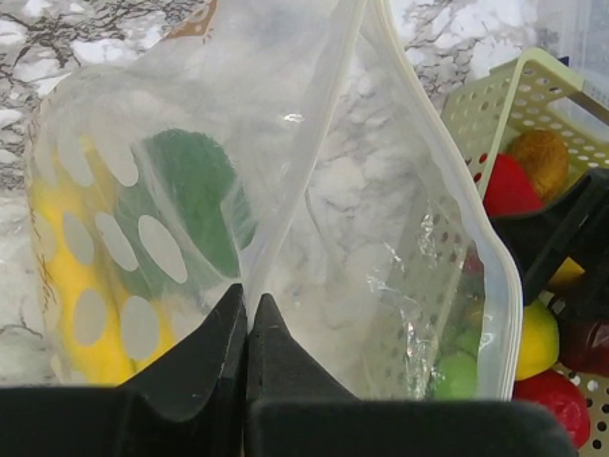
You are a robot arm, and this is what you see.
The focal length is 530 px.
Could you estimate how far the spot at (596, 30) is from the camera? 471mm
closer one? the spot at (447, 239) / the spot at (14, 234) The spot at (14, 234)
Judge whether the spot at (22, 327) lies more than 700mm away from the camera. No
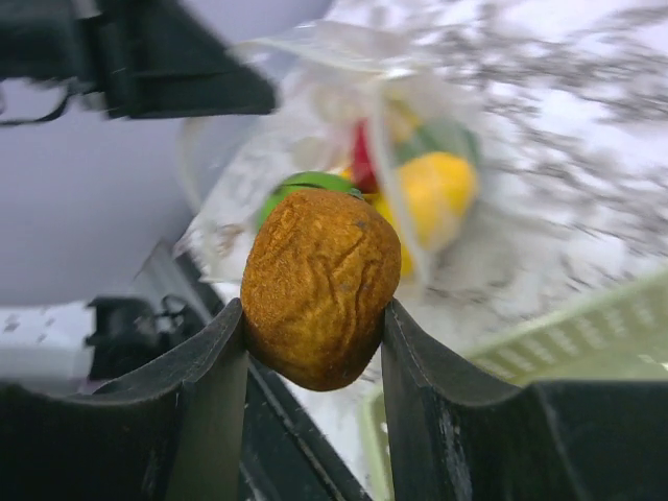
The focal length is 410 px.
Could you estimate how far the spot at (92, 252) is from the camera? 667mm
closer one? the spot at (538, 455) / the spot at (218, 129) The spot at (538, 455)
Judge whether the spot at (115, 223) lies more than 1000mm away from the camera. No
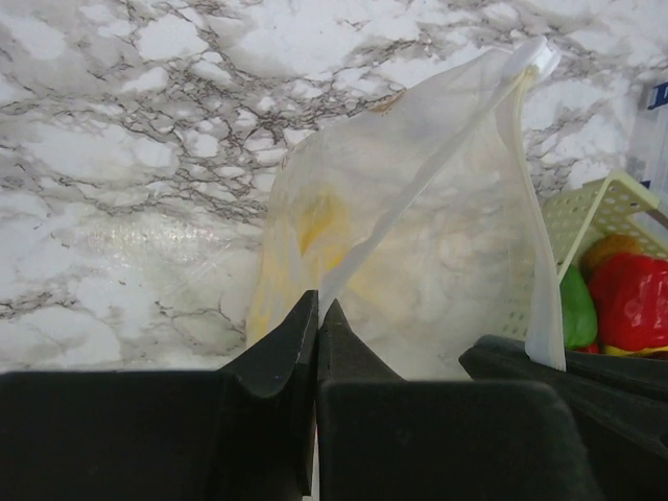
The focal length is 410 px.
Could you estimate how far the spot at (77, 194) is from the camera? 340mm
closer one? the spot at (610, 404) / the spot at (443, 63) The spot at (610, 404)
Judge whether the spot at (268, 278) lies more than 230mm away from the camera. Yes
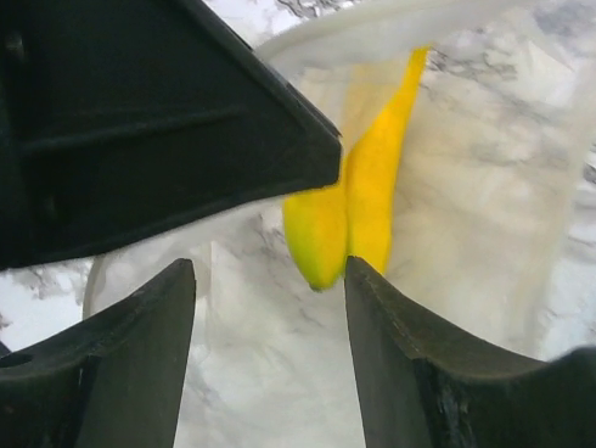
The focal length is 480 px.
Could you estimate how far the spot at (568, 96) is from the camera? 283mm
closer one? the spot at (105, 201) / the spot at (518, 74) The spot at (105, 201)
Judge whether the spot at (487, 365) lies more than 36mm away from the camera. Yes
